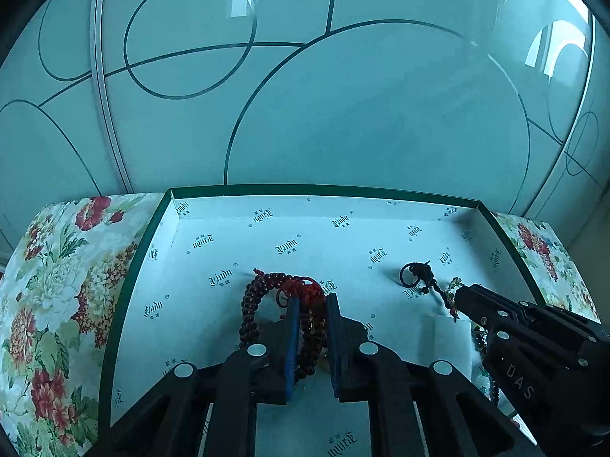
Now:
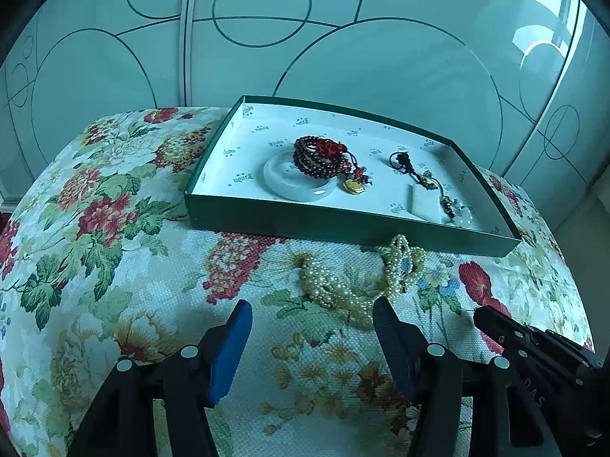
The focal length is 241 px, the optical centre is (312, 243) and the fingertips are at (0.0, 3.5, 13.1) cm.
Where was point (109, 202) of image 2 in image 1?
[48, 380]
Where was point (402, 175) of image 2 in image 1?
[418, 297]
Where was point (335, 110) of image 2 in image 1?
[310, 191]
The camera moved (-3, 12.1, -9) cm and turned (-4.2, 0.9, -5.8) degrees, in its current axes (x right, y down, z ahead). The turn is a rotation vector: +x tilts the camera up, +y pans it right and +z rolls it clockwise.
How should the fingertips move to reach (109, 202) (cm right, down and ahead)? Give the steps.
Same point in image 1: (48, 380)
Lens distortion: too large to triangulate
Estimated depth ≈ 16.4 cm
Right of the camera ≈ -19.2 cm
Down from the camera ≈ -3.9 cm
From the fingertips = (right, down, depth) − fingertips = (-19.2, -3.9, 16.4) − (0.0, 3.5, 13.1) = (-19.2, -7.4, 3.3) cm
Would the fingertips close on that exact spot? no
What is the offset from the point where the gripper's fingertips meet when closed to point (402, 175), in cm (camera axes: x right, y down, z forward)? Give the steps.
Same point in image 1: (418, 297)
Lens distortion: too large to triangulate
Estimated depth ≈ 27.0 cm
Right of the camera ≈ 10.8 cm
Down from the camera ≈ -8.3 cm
From the fingertips = (right, down, depth) − fingertips = (10.8, -8.3, 27.0) − (0.0, 3.5, 13.1) = (10.8, -11.8, 13.9) cm
Would the fingertips close on that exact spot? no
